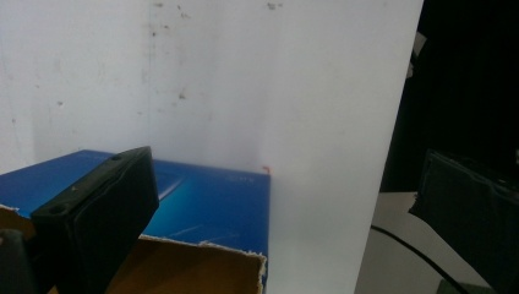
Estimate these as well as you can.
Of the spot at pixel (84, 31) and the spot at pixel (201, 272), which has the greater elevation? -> The spot at pixel (201, 272).
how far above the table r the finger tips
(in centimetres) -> Approx. 21cm.
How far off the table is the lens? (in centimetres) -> Approx. 32cm.
